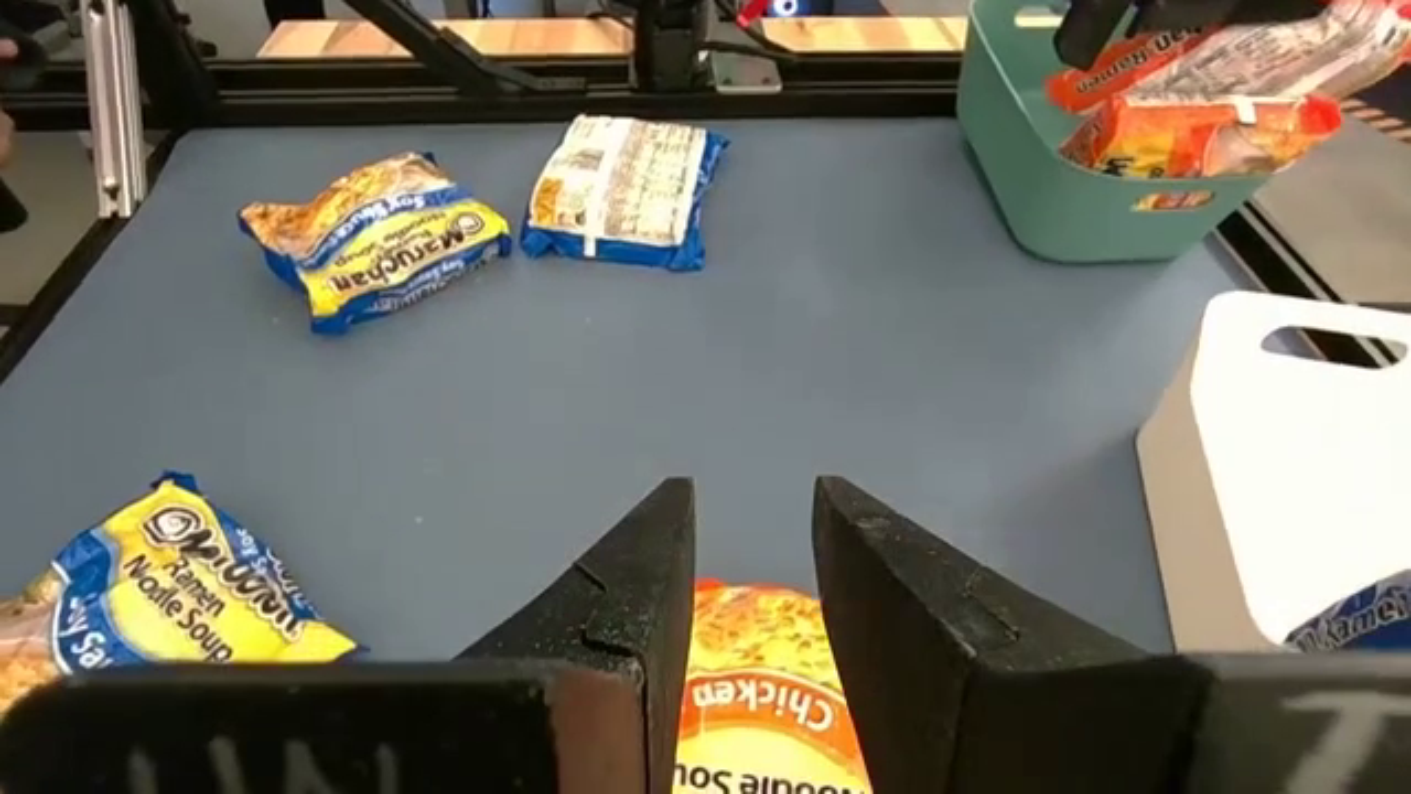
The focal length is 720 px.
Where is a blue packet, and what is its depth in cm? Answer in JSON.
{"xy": [629, 173], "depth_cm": 45.5}
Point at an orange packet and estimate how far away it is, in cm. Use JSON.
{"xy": [766, 739], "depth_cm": 22.6}
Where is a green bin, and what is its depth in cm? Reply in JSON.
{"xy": [1074, 223], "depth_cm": 42.1}
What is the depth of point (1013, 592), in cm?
7.0
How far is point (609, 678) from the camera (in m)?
0.05
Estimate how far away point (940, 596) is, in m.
0.07
